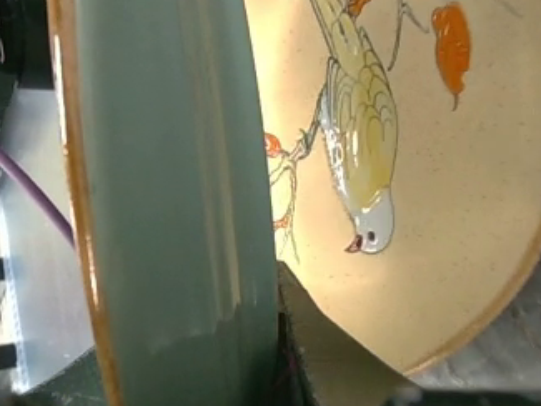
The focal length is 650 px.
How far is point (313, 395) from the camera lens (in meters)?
0.074

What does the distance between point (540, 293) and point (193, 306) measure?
140mm

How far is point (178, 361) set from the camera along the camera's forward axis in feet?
0.203

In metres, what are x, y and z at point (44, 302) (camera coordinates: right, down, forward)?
(-0.226, 0.098, 0.641)

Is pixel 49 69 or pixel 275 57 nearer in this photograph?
pixel 275 57

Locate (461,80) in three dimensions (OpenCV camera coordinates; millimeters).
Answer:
(50, -32, 173)

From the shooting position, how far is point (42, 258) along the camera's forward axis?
633 millimetres

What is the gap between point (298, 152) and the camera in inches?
9.65

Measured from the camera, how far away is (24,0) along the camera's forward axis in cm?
37.9

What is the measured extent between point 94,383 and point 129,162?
34mm

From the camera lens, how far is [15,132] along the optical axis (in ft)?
2.323

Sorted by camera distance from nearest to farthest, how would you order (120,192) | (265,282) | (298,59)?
(120,192) < (265,282) < (298,59)

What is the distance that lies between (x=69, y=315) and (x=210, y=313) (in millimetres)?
535

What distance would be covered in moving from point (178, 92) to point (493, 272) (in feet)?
0.403

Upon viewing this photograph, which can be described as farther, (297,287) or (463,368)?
(463,368)

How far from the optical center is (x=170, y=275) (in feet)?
0.198

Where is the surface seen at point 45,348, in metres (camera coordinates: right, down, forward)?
(-0.224, 0.145, 0.643)

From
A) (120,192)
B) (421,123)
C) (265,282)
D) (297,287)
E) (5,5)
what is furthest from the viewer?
(5,5)

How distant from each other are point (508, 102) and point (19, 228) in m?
0.653

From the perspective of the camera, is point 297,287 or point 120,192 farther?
point 297,287

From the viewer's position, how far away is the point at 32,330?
0.692m

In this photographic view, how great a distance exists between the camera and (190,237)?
0.061 meters

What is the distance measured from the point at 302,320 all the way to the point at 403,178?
0.337 feet
